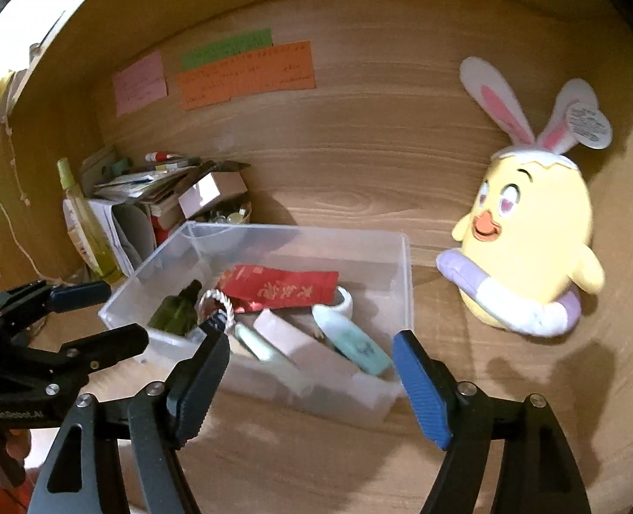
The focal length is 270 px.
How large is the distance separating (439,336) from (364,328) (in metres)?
0.076

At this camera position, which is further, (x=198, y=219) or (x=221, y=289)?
(x=198, y=219)

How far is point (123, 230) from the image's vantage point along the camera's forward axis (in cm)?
28.9

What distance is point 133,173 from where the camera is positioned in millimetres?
326

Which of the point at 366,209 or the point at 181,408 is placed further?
the point at 366,209

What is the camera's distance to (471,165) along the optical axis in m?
0.269

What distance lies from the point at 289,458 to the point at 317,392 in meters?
0.064

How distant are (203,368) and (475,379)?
22.1cm

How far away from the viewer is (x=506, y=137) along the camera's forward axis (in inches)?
9.04

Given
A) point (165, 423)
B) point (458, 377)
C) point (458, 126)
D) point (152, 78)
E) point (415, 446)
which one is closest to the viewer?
point (165, 423)

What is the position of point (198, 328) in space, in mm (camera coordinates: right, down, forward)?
(-115, 69, 236)

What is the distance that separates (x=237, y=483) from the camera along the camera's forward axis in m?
0.135

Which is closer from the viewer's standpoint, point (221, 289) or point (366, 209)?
point (221, 289)

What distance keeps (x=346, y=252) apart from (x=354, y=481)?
21.0 centimetres

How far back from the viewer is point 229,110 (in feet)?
1.036

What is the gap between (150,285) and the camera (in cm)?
24.0

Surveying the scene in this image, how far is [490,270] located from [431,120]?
0.181 m

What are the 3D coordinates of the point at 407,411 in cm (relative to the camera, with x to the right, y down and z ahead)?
(7.3, 12.1, 17.8)

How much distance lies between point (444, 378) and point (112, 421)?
0.359 feet

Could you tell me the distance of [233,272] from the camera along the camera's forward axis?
286mm

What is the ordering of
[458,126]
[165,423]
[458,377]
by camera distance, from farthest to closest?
[458,126], [458,377], [165,423]

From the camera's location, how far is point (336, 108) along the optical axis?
28.2 cm

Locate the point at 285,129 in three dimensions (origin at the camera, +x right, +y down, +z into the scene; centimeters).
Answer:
(-3.9, -16.4, 31.6)
